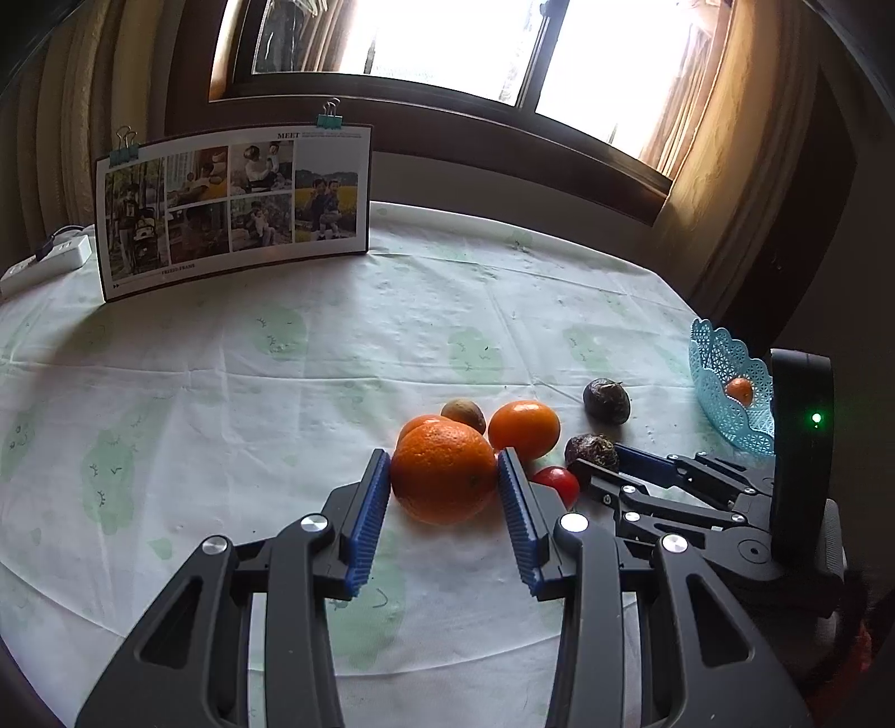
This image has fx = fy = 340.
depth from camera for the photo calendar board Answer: 0.233 m
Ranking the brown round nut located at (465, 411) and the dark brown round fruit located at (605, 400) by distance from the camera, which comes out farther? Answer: The dark brown round fruit
